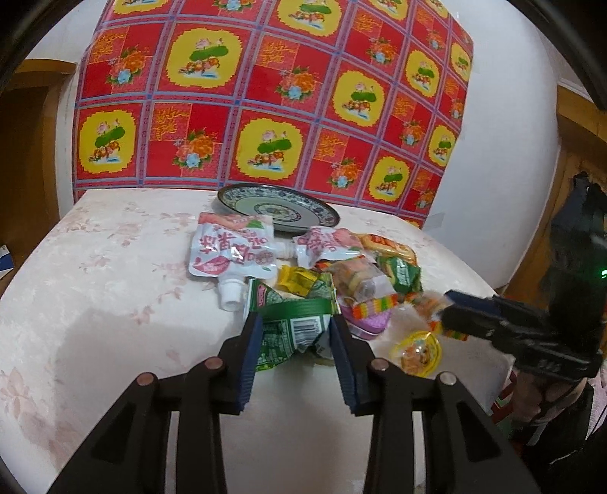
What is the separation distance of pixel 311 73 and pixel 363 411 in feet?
1.472

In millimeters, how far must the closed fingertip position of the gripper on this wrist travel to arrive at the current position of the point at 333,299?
26

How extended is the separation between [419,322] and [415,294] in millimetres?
31

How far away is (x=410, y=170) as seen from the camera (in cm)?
49.8

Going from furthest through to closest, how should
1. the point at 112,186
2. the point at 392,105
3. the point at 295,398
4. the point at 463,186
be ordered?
the point at 463,186 → the point at 392,105 → the point at 112,186 → the point at 295,398

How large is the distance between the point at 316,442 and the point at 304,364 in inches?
2.01

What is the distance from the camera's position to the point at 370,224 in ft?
1.308

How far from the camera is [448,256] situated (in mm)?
347

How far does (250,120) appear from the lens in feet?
1.096

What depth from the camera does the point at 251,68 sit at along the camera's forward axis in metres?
0.278

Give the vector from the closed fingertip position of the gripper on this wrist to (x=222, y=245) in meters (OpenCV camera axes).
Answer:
(-0.054, -0.045, 0.040)

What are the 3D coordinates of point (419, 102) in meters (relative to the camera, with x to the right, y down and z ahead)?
(0.292, -0.363, 0.390)

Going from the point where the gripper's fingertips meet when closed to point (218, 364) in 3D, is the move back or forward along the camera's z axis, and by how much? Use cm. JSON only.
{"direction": "back", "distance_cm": 5.5}

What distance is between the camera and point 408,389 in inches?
2.38

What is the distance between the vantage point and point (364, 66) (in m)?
0.319

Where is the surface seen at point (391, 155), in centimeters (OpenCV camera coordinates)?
(22.1, -23.4, 45.9)

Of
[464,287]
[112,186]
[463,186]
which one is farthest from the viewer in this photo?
[463,186]

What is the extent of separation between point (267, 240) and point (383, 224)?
1.001 ft

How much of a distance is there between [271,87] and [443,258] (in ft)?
1.353

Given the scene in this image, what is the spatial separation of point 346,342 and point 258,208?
265 millimetres

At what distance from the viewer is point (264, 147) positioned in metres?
0.371

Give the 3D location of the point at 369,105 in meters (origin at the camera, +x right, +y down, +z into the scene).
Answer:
(0.152, -0.305, 0.375)

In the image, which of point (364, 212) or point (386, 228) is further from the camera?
point (364, 212)

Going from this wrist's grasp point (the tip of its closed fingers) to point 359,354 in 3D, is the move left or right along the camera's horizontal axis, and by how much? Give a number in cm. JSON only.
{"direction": "right", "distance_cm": 2.6}

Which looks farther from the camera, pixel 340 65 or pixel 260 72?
pixel 340 65

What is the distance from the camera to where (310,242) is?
0.763 ft

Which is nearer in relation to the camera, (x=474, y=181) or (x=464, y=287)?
(x=464, y=287)
